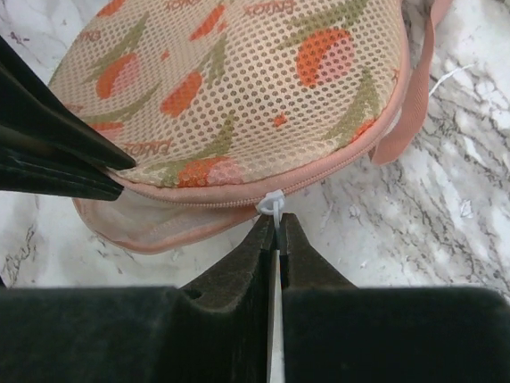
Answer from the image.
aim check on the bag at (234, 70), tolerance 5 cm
Yes.
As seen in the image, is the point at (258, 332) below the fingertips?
Yes.
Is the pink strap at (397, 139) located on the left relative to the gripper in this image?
No.
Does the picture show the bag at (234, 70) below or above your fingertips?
Above.
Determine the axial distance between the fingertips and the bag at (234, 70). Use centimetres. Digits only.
4.6
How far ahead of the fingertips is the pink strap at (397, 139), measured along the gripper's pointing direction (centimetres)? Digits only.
8.0
